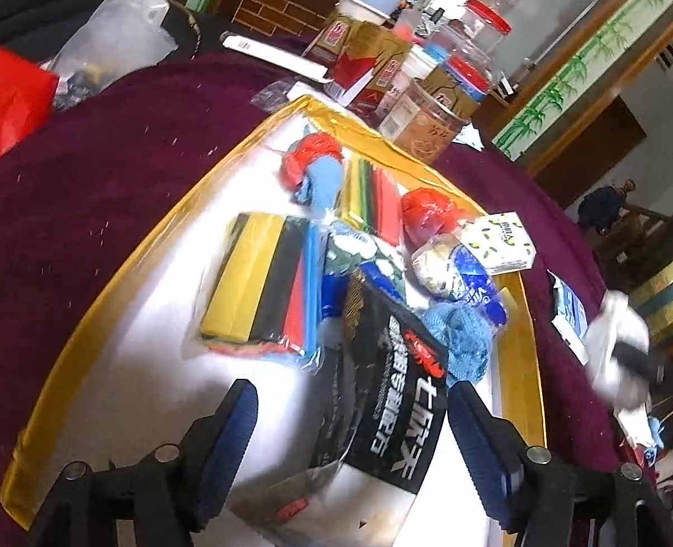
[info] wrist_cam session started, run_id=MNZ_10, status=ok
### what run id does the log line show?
the run id is MNZ_10.

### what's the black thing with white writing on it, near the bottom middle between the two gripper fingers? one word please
pouch

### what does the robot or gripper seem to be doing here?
it looks like it's picking up or sorting items in a gold-rimmed white tray.

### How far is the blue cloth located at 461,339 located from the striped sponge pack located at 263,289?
11.0 centimeters.

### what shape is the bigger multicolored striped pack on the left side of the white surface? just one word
rectangular

